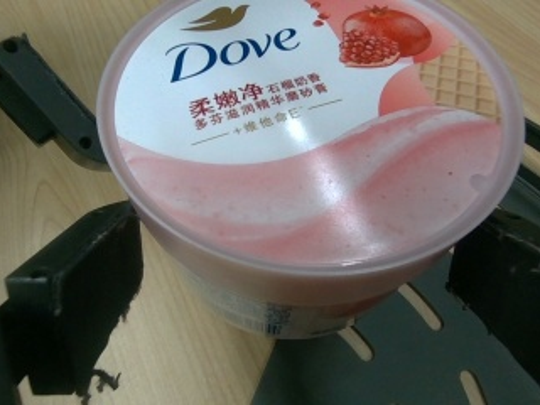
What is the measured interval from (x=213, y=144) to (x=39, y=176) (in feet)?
0.700

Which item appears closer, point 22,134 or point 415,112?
point 415,112

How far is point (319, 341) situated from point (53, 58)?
0.287m

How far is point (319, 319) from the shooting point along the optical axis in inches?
3.12

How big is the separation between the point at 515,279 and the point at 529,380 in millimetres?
154

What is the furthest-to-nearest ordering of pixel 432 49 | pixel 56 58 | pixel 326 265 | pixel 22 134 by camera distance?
pixel 56 58 → pixel 22 134 → pixel 432 49 → pixel 326 265

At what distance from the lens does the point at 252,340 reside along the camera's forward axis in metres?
0.188

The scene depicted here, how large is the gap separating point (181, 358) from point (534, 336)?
0.156m

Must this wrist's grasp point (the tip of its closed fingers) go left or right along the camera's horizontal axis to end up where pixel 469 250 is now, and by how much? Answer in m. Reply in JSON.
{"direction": "right", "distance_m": 0.038}

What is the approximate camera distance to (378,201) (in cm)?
6.4

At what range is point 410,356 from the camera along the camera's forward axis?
185mm

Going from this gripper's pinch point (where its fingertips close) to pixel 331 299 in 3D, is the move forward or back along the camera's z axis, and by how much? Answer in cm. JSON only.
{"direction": "back", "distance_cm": 4.6}

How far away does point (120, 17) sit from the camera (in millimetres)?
309

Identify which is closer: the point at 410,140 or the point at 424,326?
the point at 410,140

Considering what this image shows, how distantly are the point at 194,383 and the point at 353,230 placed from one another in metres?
0.152

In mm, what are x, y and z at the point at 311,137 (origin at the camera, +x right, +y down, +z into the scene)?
(8, -12, 70)

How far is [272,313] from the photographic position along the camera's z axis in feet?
0.244

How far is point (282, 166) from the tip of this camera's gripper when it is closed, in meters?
0.048

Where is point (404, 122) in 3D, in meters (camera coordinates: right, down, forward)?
(0.026, -0.016, 0.072)

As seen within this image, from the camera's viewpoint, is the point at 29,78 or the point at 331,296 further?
the point at 29,78

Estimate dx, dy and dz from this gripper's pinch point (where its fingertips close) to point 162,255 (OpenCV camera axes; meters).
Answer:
(-0.067, 0.024, 0.095)

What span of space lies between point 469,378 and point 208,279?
17.1 centimetres

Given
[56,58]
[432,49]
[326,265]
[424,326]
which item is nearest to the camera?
[326,265]

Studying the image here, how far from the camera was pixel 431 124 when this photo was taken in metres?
0.072

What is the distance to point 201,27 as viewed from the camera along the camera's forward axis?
85mm

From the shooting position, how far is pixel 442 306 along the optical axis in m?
0.197

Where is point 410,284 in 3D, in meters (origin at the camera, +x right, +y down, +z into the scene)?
(0.077, 0.045, 0.202)
